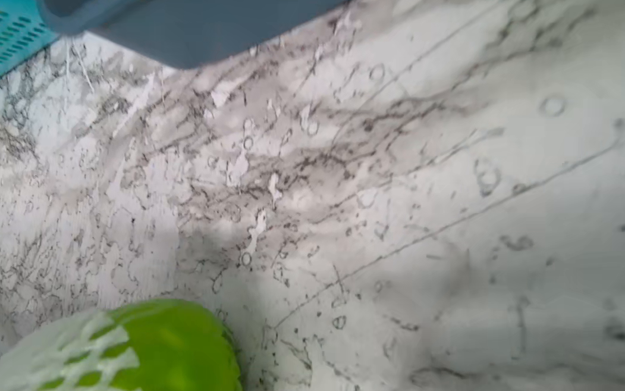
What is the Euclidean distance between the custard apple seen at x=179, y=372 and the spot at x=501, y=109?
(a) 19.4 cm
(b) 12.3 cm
b
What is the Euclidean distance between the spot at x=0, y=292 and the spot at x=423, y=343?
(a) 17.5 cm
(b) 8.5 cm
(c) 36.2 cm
c
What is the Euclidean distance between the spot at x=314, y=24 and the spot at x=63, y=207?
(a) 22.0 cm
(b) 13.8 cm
a
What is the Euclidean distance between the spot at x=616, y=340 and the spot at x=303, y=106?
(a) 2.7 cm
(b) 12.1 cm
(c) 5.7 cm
b
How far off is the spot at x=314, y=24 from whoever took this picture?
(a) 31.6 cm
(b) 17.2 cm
b
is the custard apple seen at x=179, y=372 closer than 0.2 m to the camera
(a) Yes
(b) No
a
